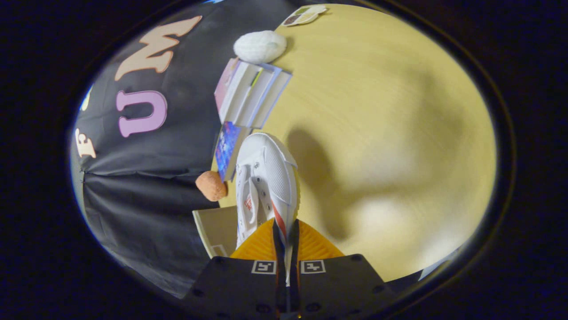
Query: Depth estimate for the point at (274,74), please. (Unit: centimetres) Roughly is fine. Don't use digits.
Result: twenty-five centimetres
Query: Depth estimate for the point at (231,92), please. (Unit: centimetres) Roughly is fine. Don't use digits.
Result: twenty-seven centimetres
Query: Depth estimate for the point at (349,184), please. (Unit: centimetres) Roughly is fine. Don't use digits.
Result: twenty centimetres
